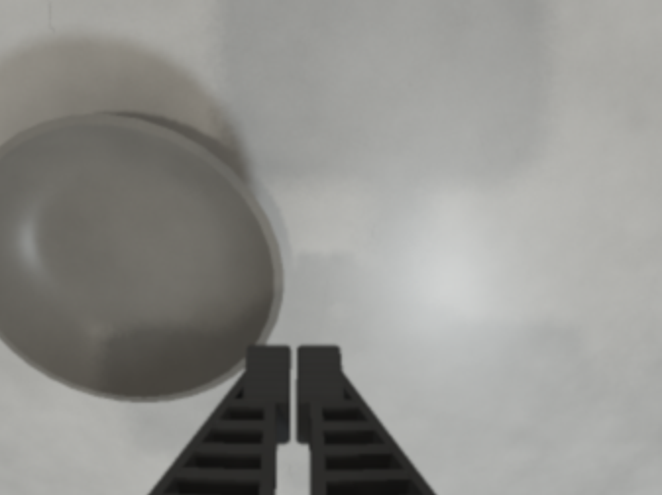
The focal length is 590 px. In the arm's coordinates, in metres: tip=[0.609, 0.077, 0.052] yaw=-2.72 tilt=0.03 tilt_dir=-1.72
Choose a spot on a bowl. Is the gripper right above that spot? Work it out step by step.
Bowl: pixel (120, 258)
Going straight down, the gripper lands at: (291, 175)
Offset right in the picture: about -0.060 m
Offset up in the picture: about -0.029 m
Picture right, in the arm's axes = (cos(yaw), sin(yaw)) = (cos(-2.72), sin(-2.72)) = (-0.912, -0.409)
Picture up, in the arm's axes = (-sin(yaw), cos(yaw)) = (0.409, -0.912)
Move = offset right * picture right + offset up * picture up = -0.060 * (-0.912, -0.409) + (-0.029) * (0.409, -0.912) = (0.043, 0.051) m
Target = tip + move = (0.609, 0.077) + (0.043, 0.051) = (0.652, 0.128) m
Distance to move = sqrt(0.043^2 + 0.051^2) = 0.067 m
Lined up (within 0.02 m)? 0.067 >= 0.02, so no
